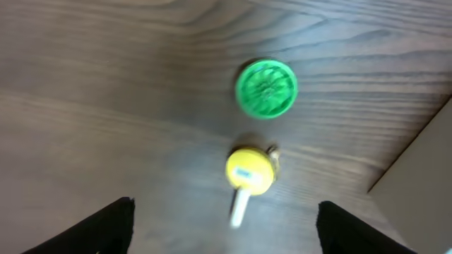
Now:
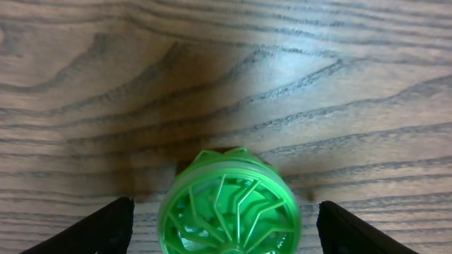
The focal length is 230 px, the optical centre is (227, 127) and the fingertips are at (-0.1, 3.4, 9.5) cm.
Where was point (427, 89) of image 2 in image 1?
[366, 36]
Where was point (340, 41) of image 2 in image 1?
[327, 9]
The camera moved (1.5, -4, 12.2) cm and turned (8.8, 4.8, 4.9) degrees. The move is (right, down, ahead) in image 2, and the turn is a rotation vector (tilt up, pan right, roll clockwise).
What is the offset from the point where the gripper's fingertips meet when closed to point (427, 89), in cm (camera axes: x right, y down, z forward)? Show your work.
Match in image 1: (366, 36)
Lens distortion: small
With the camera's turn undone = (366, 36) rotated by (-8.8, -4.8, -4.9) degrees = (329, 68)
Disparity in x = 329 - 427 = -98 px
Pixels from centre = 329 - 227 = 102 px
Depth = (focal length · move right - pixels from centre · move ahead) / disparity = (230 · 1.5 - 102 · 12.2) / (-98) = (345 - 1244.4) / (-98) = -899.4 / (-98) = 9.2 cm
Right of the camera ≈ 8.2 cm
Down from the camera ≈ -1.5 cm
From the fingertips = (right, down, depth) - fingertips = (8.2, -1.5, 9.2) - (-0.1, 3.4, 9.5) = (8.3, -4.9, -0.3) cm
Between the fingers? no
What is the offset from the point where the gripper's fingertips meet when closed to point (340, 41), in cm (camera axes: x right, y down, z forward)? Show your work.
Match in image 1: (327, 9)
Lens distortion: small
With the camera's turn undone = (327, 9) rotated by (-8.8, -4.8, -4.9) degrees = (291, 47)
Disparity in x = 291 - 340 = -49 px
Pixels from centre = 291 - 227 = 64 px
Depth = (focal length · move right - pixels from centre · move ahead) / disparity = (230 · 1.5 - 64 · 12.2) / (-49) = (345 - 780.8) / (-49) = -435.8 / (-49) = 8.9 cm
Right of the camera = (x - centre x) · depth / focal length = (340 - 227) · 8.9 / 230 = 4.4 cm
Down from the camera = (y - centre y) · depth / focal length = (41 - 127) · 8.9 / 230 = -3.3 cm
From the fingertips = (right, down, depth) - fingertips = (4.4, -3.3, 8.9) - (-0.1, 3.4, 9.5) = (4.5, -6.7, -0.6) cm
Between the fingers? no
